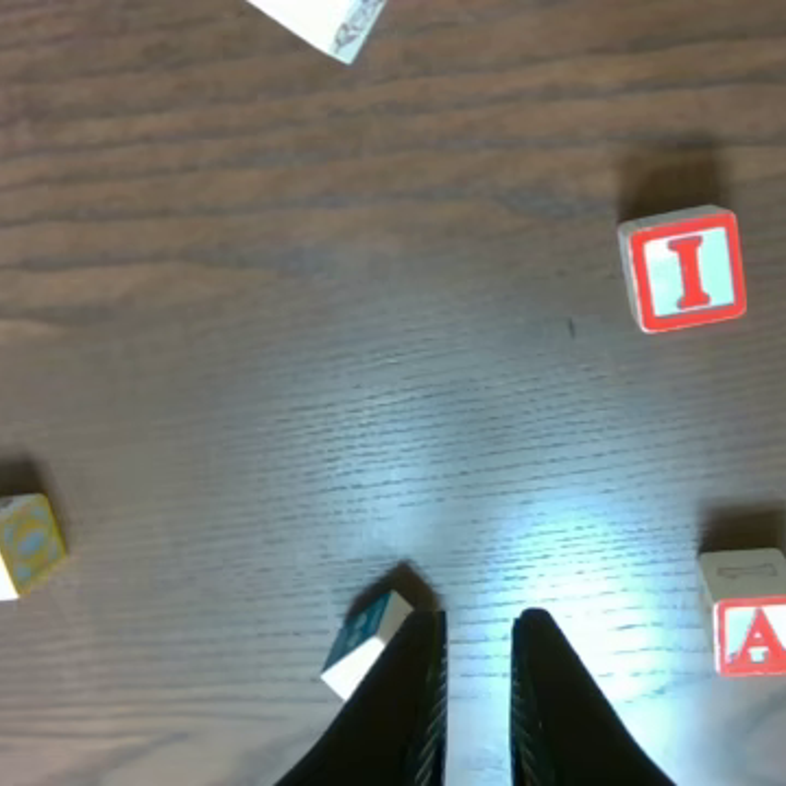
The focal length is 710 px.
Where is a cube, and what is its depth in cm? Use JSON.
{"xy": [760, 610], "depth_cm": 23.0}
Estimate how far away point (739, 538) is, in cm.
25.5
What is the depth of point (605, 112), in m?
0.215
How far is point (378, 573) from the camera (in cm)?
27.3
